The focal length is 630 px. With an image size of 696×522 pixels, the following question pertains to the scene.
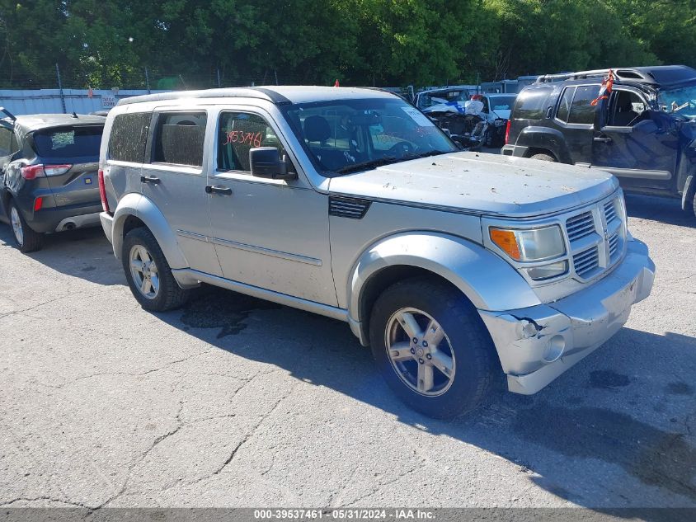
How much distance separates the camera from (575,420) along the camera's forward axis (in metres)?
3.68

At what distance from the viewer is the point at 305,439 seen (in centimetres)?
365

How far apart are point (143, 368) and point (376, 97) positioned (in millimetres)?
2794

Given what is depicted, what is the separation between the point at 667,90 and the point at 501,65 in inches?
1285

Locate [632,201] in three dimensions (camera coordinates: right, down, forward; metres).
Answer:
(4.50, -0.94, 9.90)

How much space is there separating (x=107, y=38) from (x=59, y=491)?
2330cm

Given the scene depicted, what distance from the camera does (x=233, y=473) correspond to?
3381mm

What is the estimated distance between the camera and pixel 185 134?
5.12m

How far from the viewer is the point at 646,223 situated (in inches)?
329

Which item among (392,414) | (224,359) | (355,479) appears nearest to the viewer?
(355,479)

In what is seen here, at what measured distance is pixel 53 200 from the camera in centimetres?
787

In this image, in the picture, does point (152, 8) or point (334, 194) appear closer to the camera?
point (334, 194)

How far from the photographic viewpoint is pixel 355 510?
3037mm

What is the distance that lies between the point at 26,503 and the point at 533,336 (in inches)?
109

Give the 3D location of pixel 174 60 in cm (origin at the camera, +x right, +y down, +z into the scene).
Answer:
(-703, -811, 2533)

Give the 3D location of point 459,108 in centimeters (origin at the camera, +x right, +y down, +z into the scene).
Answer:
(316, -432, 1770)

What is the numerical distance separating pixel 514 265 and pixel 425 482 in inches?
48.0

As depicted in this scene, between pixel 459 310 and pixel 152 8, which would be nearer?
pixel 459 310

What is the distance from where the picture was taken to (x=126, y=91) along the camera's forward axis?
20942 mm

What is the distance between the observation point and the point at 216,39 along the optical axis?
2527 cm

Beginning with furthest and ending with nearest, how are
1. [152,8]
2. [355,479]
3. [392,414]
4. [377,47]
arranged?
1. [377,47]
2. [152,8]
3. [392,414]
4. [355,479]

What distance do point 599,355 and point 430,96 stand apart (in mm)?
16656

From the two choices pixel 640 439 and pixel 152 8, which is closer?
pixel 640 439
